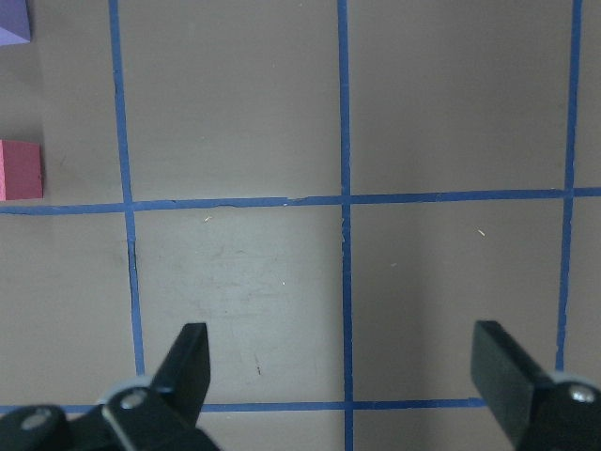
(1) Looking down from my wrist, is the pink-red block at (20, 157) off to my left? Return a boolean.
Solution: True
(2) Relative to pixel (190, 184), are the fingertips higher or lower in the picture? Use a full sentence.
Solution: The fingertips are lower in the picture.
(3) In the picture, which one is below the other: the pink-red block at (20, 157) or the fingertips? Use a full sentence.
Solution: The fingertips appear below the pink-red block at (20, 157) in the picture.
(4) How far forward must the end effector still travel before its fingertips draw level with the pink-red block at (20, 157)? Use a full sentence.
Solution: Depth-wise, along the approach, the pink-red block at (20, 157) lies in front of the fingers by 11.9 inches.
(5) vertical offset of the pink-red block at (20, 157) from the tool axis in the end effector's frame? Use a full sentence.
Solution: Looking through the wrist camera, the vertical separation between the gripper's forward line and the pink-red block at (20, 157) is 1.8 inches up.
